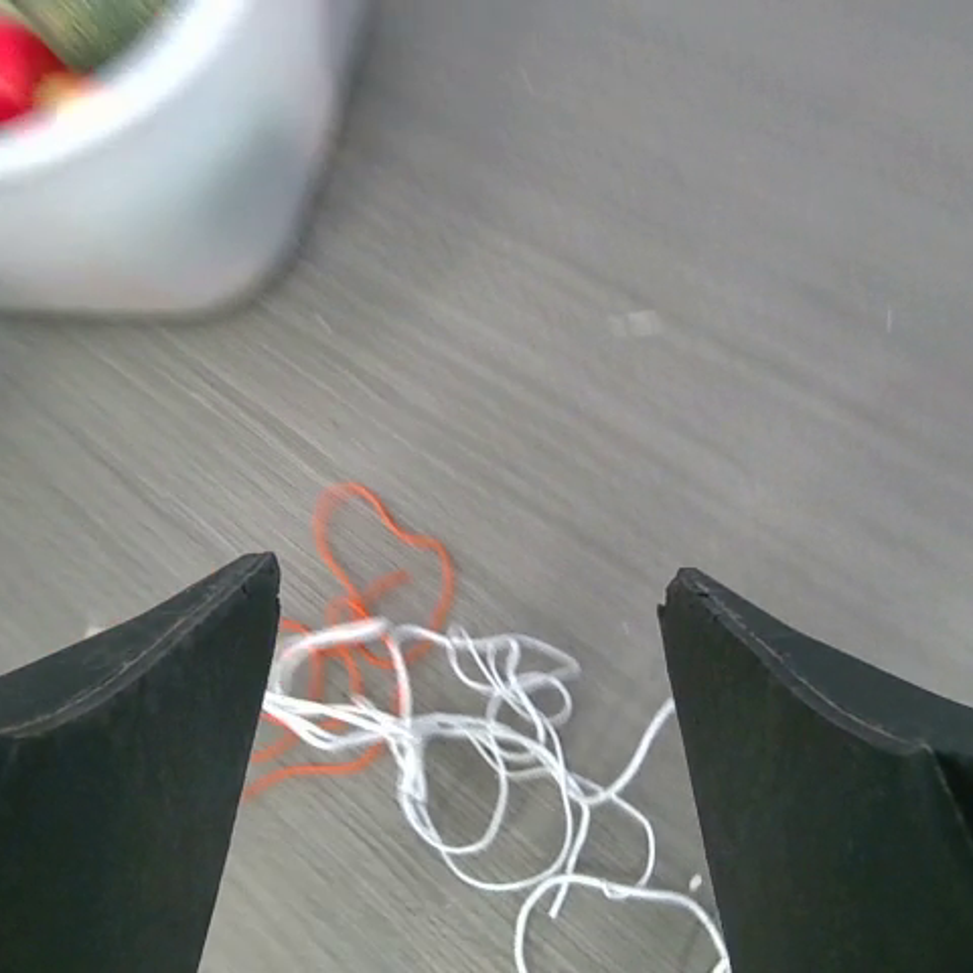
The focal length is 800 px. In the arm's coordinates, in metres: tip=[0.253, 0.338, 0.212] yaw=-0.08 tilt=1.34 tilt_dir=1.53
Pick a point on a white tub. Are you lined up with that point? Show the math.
White tub: pixel (157, 197)
Going straight down, the gripper lands at: (565, 737)
Offset right in the image ~ -0.151 m
Offset up in the image ~ 0.206 m
Image right, in the arm's axes = (cos(yaw), sin(yaw)) = (cos(-0.08), sin(-0.08)) = (0.997, -0.080)
Image up, in the arm's axes = (-sin(yaw), cos(yaw)) = (0.080, 0.997)
Move = offset right * image right + offset up * image up = -0.151 * (0.997, -0.080) + 0.206 * (0.080, 0.997) = (-0.134, 0.217) m
New position = tip + move = (0.253, 0.338) + (-0.134, 0.217) = (0.119, 0.555) m
Length of the move = sqrt((-0.134)**2 + 0.217**2) = 0.255 m
Lined up (within 0.02 m)? 0.255 >= 0.02, so no
